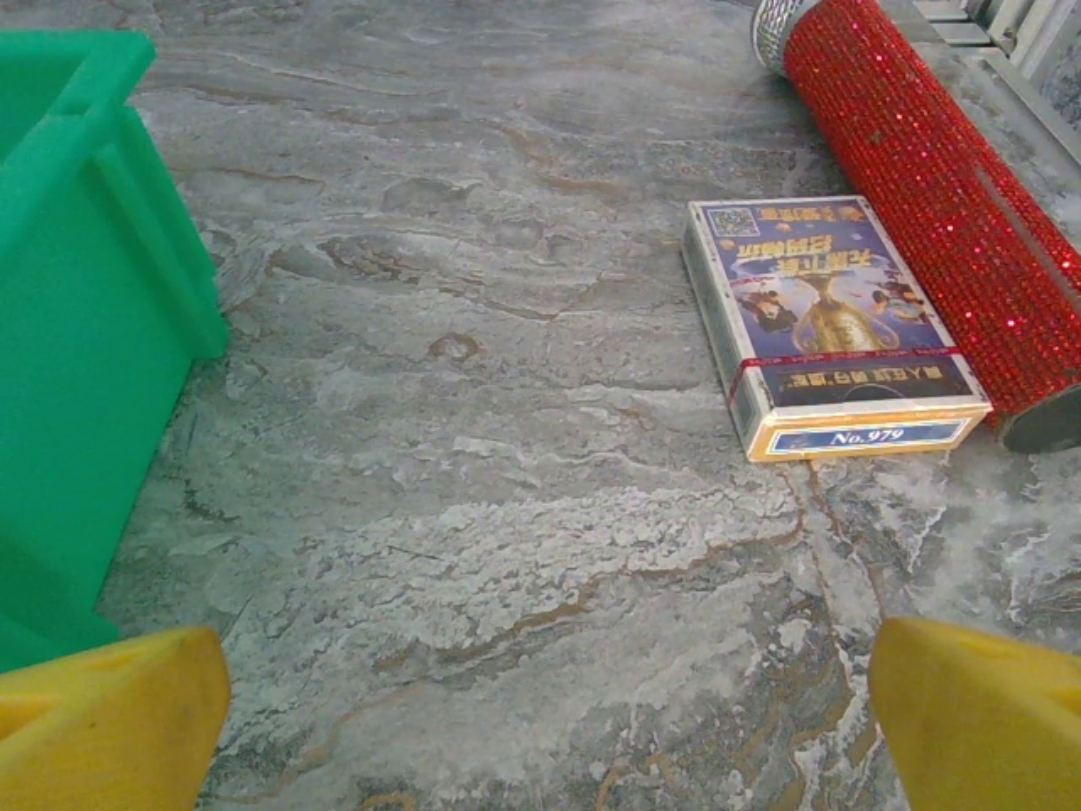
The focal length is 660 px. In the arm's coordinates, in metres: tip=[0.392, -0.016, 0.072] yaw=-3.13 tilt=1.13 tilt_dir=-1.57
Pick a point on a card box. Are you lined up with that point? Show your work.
Card box: at (836, 330)
Spot straight below the gripper: (549, 745)
Error right in the picture ≈ 0.081 m
Error up in the picture ≈ 0.097 m
Picture right, in the arm's axes = (cos(yaw), sin(yaw)) = (cos(-3.13), sin(-3.13)) = (-1.000, -0.012)
Picture up, in the arm's axes = (-sin(yaw), cos(yaw)) = (0.012, -1.000)
Move = error right × picture right + error up × picture up = 0.081 × (-1.000, -0.012) + 0.097 × (0.012, -1.000) = (-0.080, -0.098) m
Goal = tip + move = (0.392, -0.016) + (-0.080, -0.098) = (0.312, -0.114) m
Distance to move = √((-0.080)² + (-0.098)²) = 0.127 m
Lined up (within 0.02 m)? 0.127 ≥ 0.02, so no
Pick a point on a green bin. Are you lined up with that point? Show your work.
Green bin: at (85, 254)
Spot straight below the gripper: (549, 745)
Error right in the picture ≈ -0.095 m
Error up in the picture ≈ 0.080 m
Picture right, in the arm's axes = (cos(yaw), sin(yaw)) = (cos(-3.13), sin(-3.13)) = (-1.000, -0.012)
Picture up, in the arm's axes = (-sin(yaw), cos(yaw)) = (0.012, -1.000)
Move = error right × picture right + error up × picture up = -0.095 × (-1.000, -0.012) + 0.080 × (0.012, -1.000) = (0.096, -0.079) m
Goal = tip + move = (0.392, -0.016) + (0.096, -0.079) = (0.488, -0.095) m
Distance to move = √(0.096² + (-0.079)²) = 0.124 m
Lined up (within 0.02 m)? 0.124 ≥ 0.02, so no
